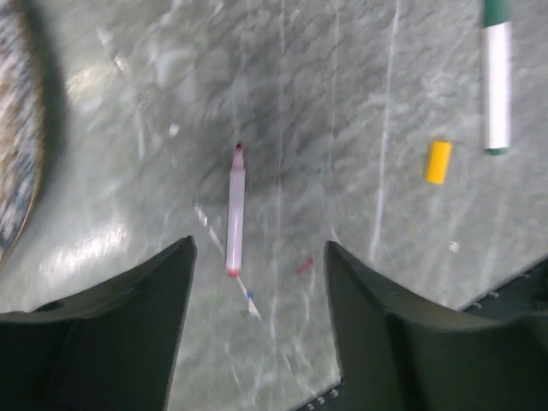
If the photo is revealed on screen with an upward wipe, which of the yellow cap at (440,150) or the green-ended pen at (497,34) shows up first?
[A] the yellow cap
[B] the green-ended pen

A

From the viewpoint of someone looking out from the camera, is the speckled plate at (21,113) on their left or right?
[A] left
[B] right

A

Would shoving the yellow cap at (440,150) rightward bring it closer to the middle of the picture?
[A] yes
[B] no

B

